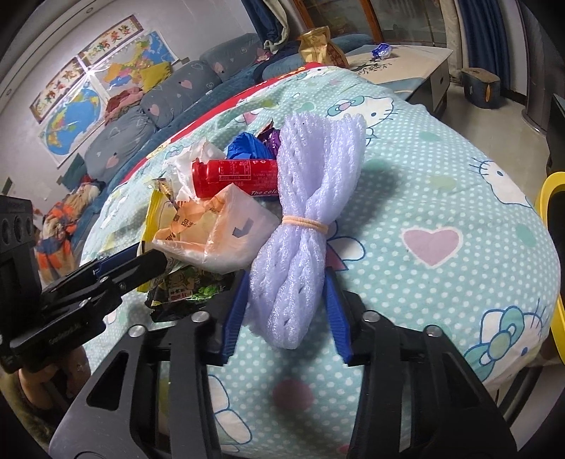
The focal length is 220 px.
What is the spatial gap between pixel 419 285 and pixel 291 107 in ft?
0.891

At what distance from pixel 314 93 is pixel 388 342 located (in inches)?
12.33

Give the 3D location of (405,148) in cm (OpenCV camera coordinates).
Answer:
(10.6, -6.7, 15.9)

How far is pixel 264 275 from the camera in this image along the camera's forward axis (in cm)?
10.9

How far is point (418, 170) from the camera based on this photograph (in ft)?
0.455

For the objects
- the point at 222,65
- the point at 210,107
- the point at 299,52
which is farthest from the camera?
the point at 222,65

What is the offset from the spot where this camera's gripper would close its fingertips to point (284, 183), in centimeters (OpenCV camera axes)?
(0.0, -6.2, 0.0)

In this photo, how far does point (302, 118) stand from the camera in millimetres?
137

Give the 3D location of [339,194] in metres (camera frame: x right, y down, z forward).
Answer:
(0.032, -0.017, 0.118)

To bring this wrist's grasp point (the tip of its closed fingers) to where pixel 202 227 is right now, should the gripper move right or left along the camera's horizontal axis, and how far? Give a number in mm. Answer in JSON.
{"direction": "left", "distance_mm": 50}

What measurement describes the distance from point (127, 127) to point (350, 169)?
103.00 inches

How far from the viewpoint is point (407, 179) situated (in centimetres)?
13.8

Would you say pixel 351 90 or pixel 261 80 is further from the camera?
pixel 261 80

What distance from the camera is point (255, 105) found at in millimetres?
335

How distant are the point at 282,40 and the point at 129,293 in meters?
2.662

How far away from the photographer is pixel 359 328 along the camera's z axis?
0.071m

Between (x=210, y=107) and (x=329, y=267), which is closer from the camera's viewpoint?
(x=329, y=267)

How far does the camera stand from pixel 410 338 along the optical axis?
6.3 cm

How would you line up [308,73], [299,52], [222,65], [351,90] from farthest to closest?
[222,65] > [299,52] > [308,73] > [351,90]

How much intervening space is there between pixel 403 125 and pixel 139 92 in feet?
9.328

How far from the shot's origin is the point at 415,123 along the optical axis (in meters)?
0.172

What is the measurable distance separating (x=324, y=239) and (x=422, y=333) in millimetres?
71

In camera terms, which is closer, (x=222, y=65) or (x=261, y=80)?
(x=261, y=80)

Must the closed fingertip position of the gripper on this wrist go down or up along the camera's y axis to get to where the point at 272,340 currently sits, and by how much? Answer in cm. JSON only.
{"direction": "down", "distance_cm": 2.1}

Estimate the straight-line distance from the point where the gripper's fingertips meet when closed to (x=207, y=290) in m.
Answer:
0.059

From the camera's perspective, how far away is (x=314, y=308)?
0.101 metres

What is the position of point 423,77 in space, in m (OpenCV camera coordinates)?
(0.514, -0.536, 0.530)
